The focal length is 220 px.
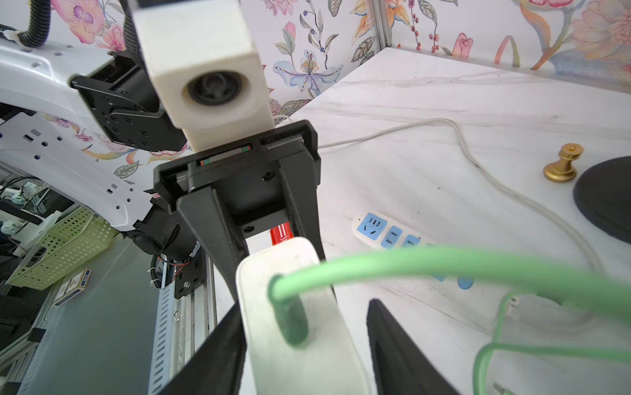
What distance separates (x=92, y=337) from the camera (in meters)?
0.492

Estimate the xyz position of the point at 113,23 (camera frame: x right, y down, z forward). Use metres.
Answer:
(-0.462, -0.366, 0.522)

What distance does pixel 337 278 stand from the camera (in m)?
0.062

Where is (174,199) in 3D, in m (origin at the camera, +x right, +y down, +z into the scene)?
(-0.080, 0.006, 0.132)

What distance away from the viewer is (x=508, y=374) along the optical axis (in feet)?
0.689

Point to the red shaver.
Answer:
[281, 234]

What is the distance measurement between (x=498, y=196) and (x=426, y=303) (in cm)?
17.4

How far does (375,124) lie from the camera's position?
50.7 centimetres

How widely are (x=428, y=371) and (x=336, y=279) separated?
0.034 m

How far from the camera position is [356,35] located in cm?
72.0

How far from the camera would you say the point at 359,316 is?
0.292 metres

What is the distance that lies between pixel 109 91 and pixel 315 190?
0.181m

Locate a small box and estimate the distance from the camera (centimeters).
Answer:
(73, 283), 64.2 centimeters

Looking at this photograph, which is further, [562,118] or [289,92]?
[289,92]

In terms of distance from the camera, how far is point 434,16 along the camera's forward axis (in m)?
0.545

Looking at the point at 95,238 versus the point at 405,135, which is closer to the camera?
the point at 405,135

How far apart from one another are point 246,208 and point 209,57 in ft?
0.313

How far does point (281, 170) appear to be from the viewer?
127 mm

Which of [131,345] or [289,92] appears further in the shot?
[289,92]
